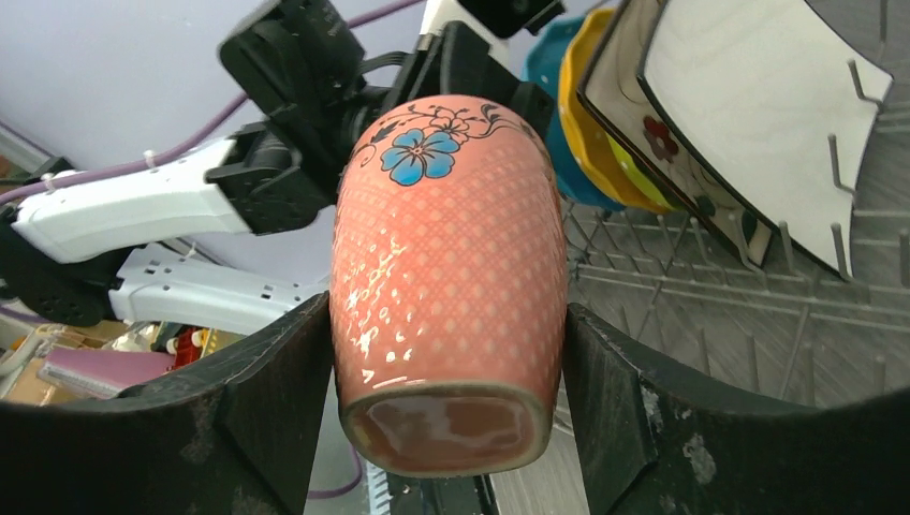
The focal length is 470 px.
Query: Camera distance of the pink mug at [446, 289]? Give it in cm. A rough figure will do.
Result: The depth is 12 cm.
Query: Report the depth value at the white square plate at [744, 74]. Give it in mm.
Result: 321 mm or so.
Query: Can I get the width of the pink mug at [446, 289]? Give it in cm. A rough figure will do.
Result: Roughly 7 cm.
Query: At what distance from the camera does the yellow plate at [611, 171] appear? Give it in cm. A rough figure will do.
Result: Approximately 40 cm.
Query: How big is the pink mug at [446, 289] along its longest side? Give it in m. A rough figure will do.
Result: Probably 0.12 m.
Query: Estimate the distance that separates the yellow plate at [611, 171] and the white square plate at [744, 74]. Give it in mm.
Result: Looks like 116 mm.
